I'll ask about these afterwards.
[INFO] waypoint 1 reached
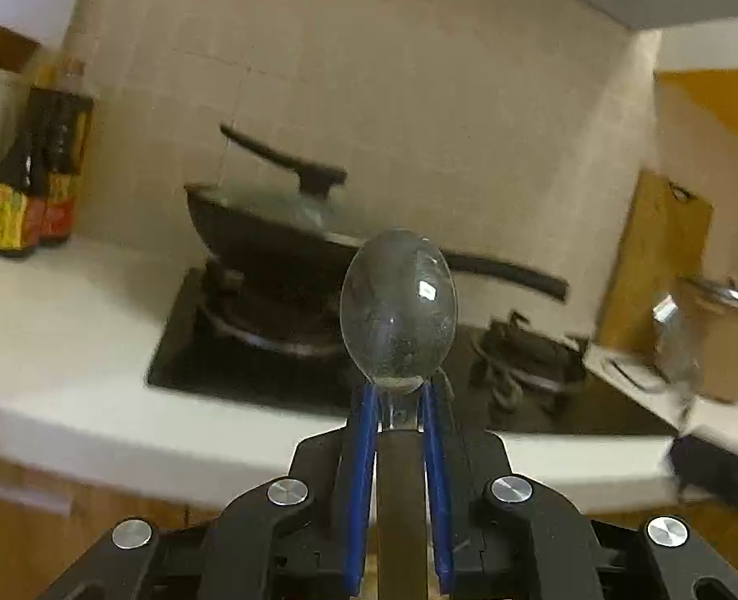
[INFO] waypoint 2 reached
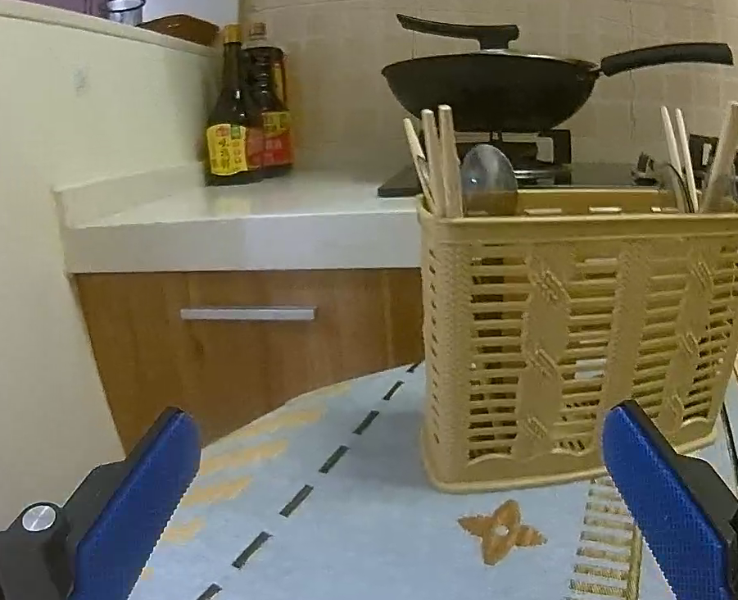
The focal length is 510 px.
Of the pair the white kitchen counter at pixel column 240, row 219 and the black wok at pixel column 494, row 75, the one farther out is the black wok.
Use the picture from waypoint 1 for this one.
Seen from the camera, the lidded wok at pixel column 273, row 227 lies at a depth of 51 cm.
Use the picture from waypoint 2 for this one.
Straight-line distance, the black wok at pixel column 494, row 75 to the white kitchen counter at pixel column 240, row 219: 34 cm.
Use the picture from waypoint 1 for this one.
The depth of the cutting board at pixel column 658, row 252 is 112 cm.
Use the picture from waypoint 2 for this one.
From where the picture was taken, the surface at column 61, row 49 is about 44 cm away.
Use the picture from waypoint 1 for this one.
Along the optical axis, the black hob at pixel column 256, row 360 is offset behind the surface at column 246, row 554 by 48 cm.
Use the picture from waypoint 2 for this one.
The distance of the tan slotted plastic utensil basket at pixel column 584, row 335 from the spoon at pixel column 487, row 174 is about 10 cm.
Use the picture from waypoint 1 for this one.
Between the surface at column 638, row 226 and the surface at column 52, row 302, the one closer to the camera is the surface at column 52, row 302.
